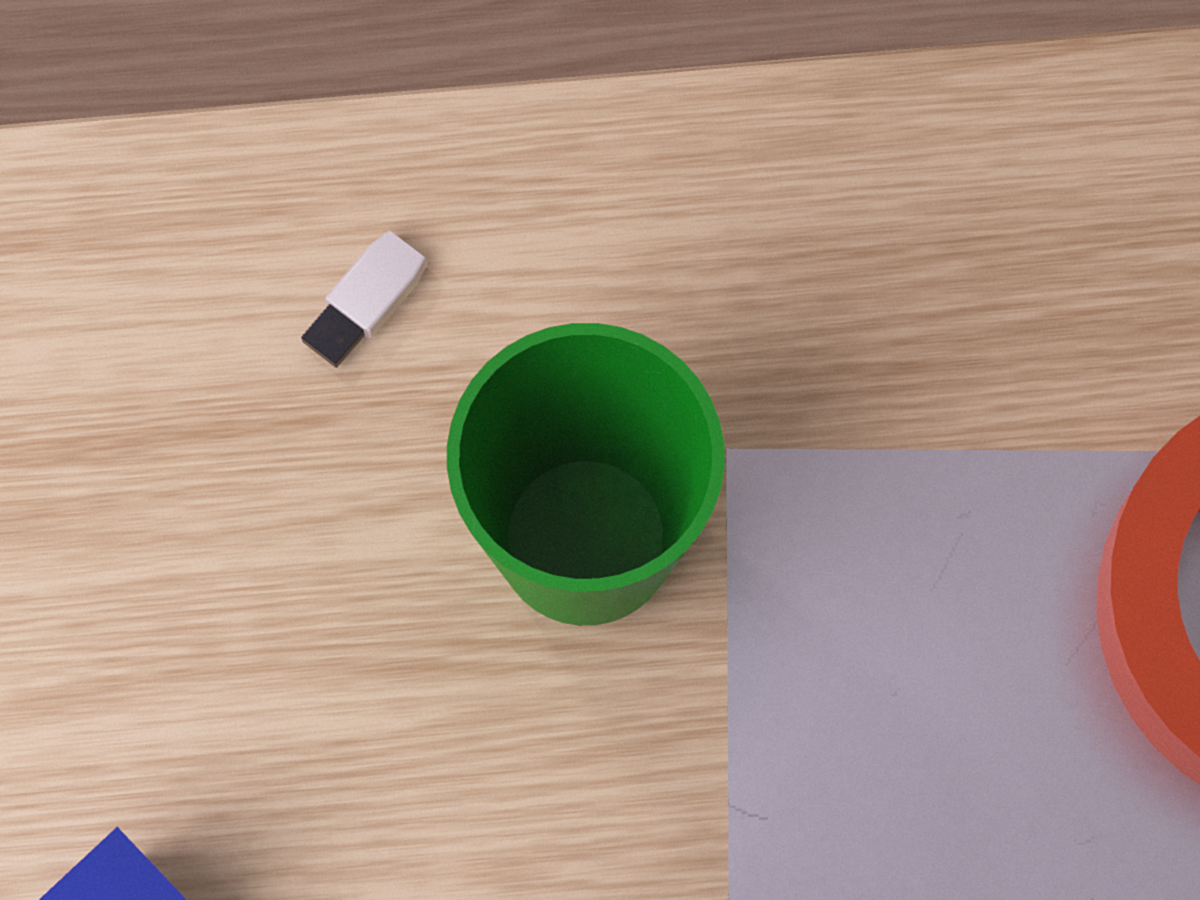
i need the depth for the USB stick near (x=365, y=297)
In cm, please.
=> Its depth is about 86.9 cm.
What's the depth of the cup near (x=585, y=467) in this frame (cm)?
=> Maybe 86.1 cm.
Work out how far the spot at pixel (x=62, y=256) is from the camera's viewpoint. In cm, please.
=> It's about 88.0 cm away.
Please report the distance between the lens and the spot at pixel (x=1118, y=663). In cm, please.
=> It's 83.7 cm away.
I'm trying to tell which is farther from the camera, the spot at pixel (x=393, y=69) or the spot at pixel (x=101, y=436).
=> The spot at pixel (x=393, y=69) is the farther one.
